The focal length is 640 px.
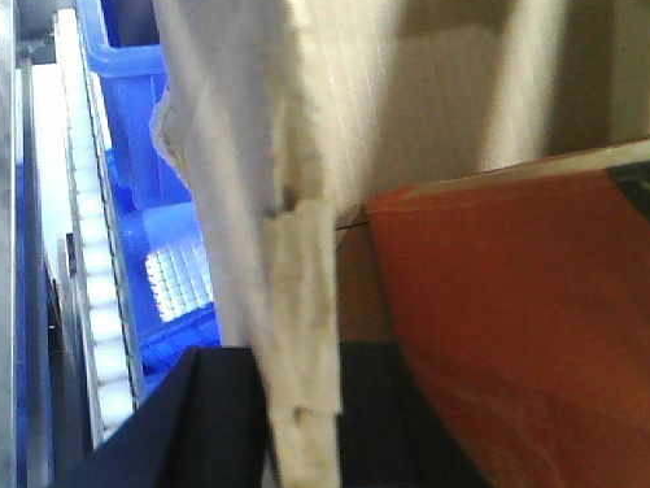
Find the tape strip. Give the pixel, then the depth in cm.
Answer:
(301, 309), 7.5 cm

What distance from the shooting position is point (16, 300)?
1.542ft

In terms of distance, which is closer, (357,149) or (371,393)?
(371,393)

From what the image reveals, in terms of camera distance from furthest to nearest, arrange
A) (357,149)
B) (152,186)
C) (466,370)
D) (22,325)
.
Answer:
1. (152,186)
2. (22,325)
3. (357,149)
4. (466,370)

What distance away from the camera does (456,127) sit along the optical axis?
0.285 meters

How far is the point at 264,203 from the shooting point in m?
0.086

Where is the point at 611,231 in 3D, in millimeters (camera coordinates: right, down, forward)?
(53, -2, 123)

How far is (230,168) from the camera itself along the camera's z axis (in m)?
0.111

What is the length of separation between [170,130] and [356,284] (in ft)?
0.329

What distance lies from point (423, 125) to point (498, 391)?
0.130 meters

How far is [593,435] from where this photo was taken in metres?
0.154

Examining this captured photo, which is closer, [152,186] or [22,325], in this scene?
[22,325]

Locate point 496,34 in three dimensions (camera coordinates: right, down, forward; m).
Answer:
(0.076, -0.093, 0.286)

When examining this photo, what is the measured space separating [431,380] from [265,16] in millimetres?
174

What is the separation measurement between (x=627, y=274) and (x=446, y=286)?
0.265 feet

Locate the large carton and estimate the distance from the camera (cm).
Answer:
(244, 116), 9.6 cm

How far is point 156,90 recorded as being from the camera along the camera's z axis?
1.685ft

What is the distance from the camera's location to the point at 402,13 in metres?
0.271

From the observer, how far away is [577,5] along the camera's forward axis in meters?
0.298

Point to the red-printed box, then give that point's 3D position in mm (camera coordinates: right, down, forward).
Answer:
(553, 348), at (53, 24, 157)
